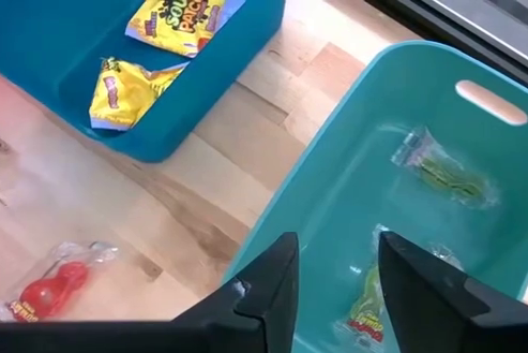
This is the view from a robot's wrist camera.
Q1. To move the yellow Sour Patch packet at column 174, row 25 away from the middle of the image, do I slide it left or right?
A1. Left.

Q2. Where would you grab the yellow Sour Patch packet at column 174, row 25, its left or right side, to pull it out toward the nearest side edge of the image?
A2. Left.

